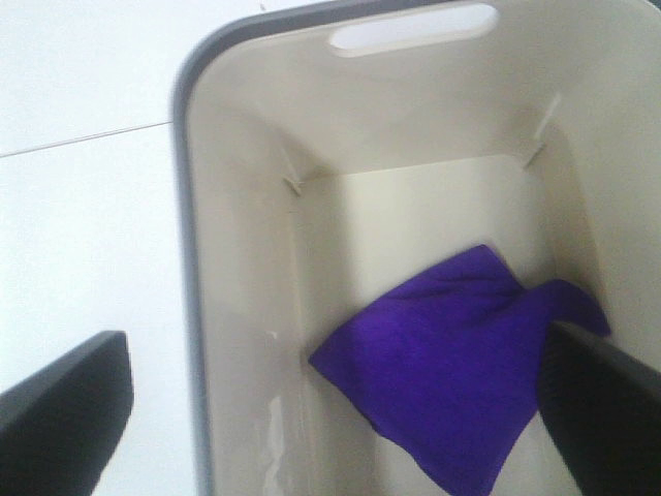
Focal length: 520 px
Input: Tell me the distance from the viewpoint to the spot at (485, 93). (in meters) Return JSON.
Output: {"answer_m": 0.343}
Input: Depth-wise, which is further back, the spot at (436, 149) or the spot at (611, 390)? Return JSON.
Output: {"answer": "spot at (436, 149)"}
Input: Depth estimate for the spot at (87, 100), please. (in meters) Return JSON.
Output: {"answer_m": 0.498}
